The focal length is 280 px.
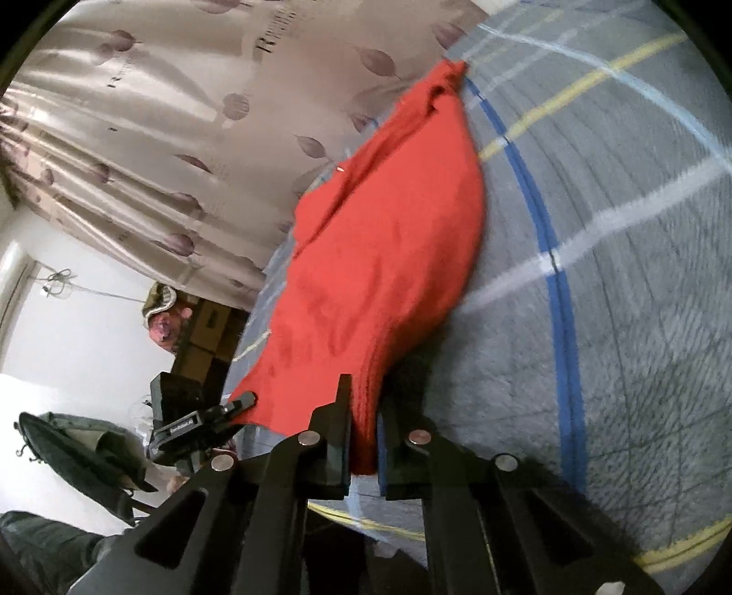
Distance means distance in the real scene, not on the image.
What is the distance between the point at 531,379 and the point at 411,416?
42mm

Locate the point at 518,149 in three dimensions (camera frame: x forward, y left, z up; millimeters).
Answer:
(126, -89, 93)

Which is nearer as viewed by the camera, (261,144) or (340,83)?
(340,83)

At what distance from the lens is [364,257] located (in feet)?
0.722

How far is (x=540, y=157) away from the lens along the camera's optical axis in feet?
0.358

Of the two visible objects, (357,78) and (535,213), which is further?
(357,78)

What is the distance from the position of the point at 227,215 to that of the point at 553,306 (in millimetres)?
946

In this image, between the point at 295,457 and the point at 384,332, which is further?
the point at 384,332

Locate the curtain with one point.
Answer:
[136, 113]

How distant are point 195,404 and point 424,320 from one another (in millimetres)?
370

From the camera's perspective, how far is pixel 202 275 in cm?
119.7

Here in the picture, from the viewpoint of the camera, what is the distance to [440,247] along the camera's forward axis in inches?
5.13

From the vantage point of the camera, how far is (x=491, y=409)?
87mm

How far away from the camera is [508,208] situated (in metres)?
0.119

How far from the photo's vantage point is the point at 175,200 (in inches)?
29.12

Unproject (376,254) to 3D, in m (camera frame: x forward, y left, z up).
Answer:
(0.206, -0.008, 0.041)

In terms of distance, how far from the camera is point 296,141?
0.594 m

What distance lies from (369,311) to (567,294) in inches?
4.64
